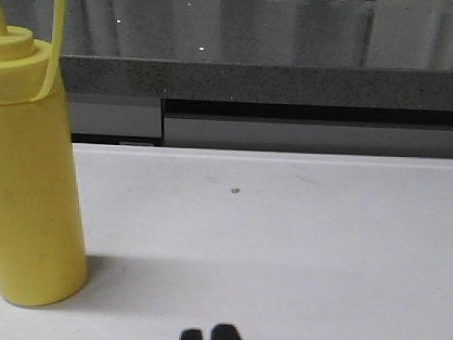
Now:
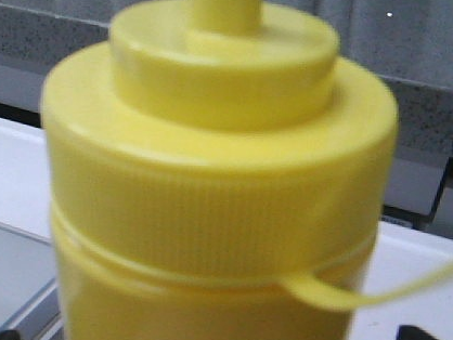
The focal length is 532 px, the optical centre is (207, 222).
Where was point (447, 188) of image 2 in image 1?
[166, 118]
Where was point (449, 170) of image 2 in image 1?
[164, 107]
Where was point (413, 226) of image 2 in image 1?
[154, 145]
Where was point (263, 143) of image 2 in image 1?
[13, 62]
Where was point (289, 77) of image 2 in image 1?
[17, 44]
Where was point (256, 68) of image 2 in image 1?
[6, 43]
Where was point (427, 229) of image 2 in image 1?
[162, 145]
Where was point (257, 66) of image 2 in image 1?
[6, 42]
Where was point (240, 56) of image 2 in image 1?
[1, 40]
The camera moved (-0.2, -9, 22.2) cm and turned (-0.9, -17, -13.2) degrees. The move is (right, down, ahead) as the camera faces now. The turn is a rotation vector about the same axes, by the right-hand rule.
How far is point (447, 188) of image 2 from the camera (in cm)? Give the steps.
In image 1: (166, 118)
Lens distortion: small
Corrected for the turn = (166, 118) rotated by (0.9, 17, 13.2) degrees = (352, 118)
Disparity in x = 352 − 447 = -95 px
Pixels from centre = 352 − 207 = 145 px
Depth = (focal length × move right − pixels from centre × move ahead) ÷ disparity = (532 × (-0.2) − 145 × 22.2) ÷ (-95) = (-106.4 − 3219) ÷ (-95) = -3325.4 ÷ (-95) = 35.0 cm
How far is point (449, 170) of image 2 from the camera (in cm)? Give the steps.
In image 1: (164, 107)
Lens distortion: small
Corrected for the turn = (164, 107) rotated by (0.9, 17, 13.2) degrees = (352, 106)
Disparity in x = 352 − 449 = -97 px
Pixels from centre = 352 − 207 = 145 px
Depth = (focal length × move right − pixels from centre × move ahead) ÷ disparity = (532 × (-0.2) − 145 × 22.2) ÷ (-97) = (-106.4 − 3219) ÷ (-97) = -3325.4 ÷ (-97) = 34.3 cm
